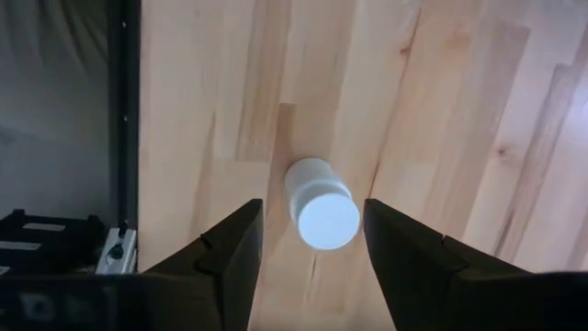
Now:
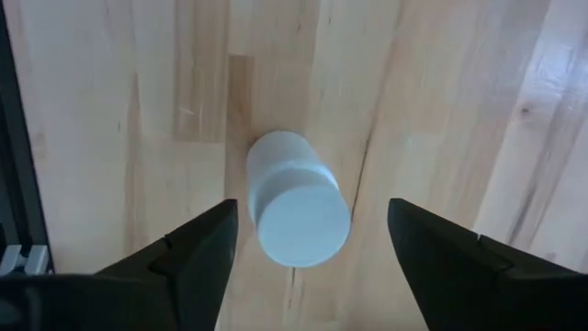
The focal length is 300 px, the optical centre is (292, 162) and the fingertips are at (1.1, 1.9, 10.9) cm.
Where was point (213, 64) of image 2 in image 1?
[268, 109]
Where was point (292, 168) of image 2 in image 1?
[318, 184]
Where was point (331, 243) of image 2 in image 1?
[345, 234]
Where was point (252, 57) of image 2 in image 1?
[295, 104]
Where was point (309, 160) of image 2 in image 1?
[331, 179]
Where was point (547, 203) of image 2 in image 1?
[524, 226]
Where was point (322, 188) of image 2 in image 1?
[340, 196]
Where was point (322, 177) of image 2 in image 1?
[342, 190]
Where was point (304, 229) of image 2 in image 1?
[329, 222]
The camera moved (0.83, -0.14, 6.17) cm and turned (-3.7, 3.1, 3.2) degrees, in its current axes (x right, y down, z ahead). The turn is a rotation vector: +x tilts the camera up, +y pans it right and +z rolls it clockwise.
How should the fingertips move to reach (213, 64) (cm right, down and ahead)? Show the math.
Match in image 1: (268, 109)
Lens distortion: small
Corrected for the turn = (268, 109) rotated by (3.7, -3.1, -3.2) degrees = (248, 90)
Shift in x = 248 − 213 = 35 px
Pixels from centre = 248 − 292 = -44 px
Depth = (focal length × move right − pixels from centre × move ahead) / shift = (300 × 0.83 − (-44) × 6.17) / 35 = (249 − (-271.48)) / 35 = 520.48 / 35 = 14.9 cm
Right of the camera = (x − centre x) × depth / focal length = (213 − 292) × 14.9 / 300 = -3.9 cm
Down from the camera = (y − centre y) × depth / focal length = (64 − 162) × 14.9 / 300 = -4.9 cm
From the fingertips = (right, down, depth) − fingertips = (-3.9, -4.9, 14.9) − (1.1, 1.9, 10.9) = (-5.0, -6.8, 4.0) cm
Between the fingers? no
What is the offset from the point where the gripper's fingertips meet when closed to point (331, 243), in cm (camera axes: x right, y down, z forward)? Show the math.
Match in image 1: (345, 234)
Lens distortion: small
Corrected for the turn = (345, 234) rotated by (3.7, -3.1, -3.2) degrees = (331, 211)
Shift in y = 211 − 243 = -32 px
Pixels from centre = 211 − 162 = 49 px
Depth = (focal length × move down − pixels from centre × move ahead) / shift = (300 × (-0.14) − 49 × 6.17) / (-32) = (-42 − 302.33) / (-32) = -344.33 / (-32) = 10.8 cm
Right of the camera = (x − centre x) × depth / focal length = (331 − 292) × 10.8 / 300 = 1.4 cm
Down from the camera = (y − centre y) × depth / focal length = (243 − 162) × 10.8 / 300 = 2.9 cm
From the fingertips = (right, down, depth) − fingertips = (1.4, 2.9, 10.8) − (1.1, 1.9, 10.9) = (0.3, 1.0, -0.1) cm
Between the fingers? yes
